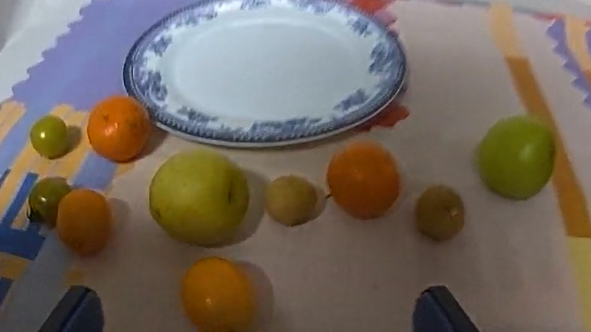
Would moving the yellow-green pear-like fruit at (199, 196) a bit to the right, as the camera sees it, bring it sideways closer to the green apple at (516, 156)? yes
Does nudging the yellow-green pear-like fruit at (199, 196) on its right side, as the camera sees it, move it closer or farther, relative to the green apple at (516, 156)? farther
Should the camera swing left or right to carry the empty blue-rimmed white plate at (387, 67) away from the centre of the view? left
